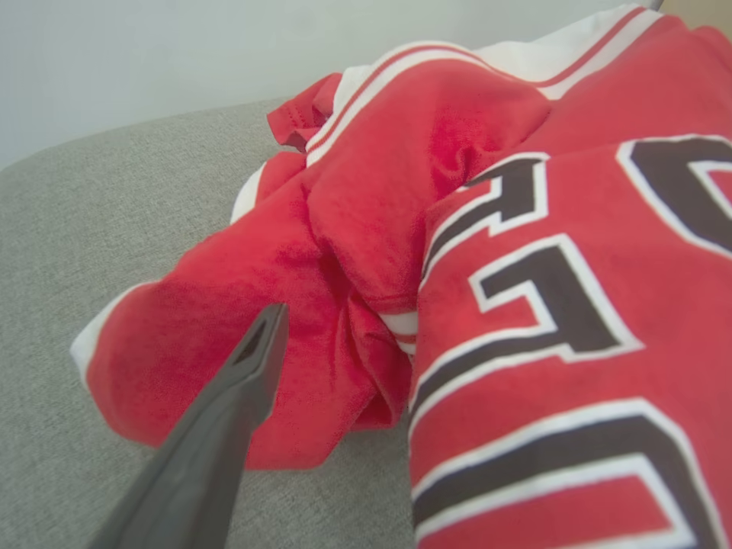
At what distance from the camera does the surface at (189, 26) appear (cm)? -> 38.8 cm
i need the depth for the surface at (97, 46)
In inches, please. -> 14.0 in
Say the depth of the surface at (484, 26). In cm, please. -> 56.7 cm
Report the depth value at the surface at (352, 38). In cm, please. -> 48.3 cm
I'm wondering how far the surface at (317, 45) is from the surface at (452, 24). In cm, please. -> 20.3 cm
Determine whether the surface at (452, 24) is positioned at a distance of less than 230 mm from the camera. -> no
